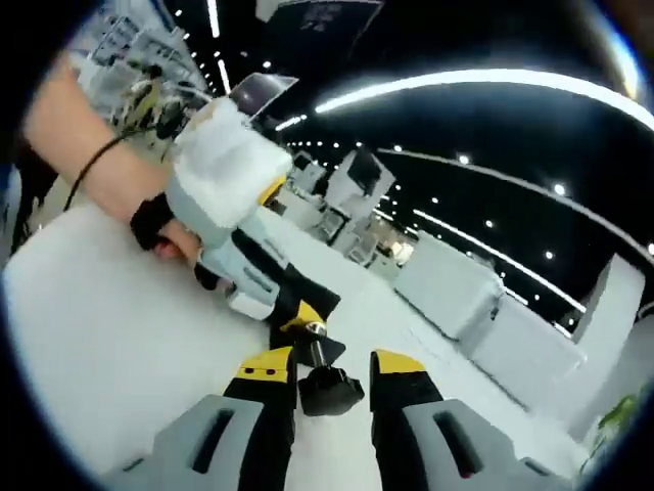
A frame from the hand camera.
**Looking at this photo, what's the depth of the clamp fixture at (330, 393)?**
9.0 cm

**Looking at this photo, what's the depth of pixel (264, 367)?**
7.6 cm

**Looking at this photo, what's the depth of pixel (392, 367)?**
8.2 cm

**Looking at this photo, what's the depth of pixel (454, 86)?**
173.0 cm

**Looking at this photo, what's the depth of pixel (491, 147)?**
215.0 cm

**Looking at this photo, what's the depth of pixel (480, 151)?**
238.3 cm

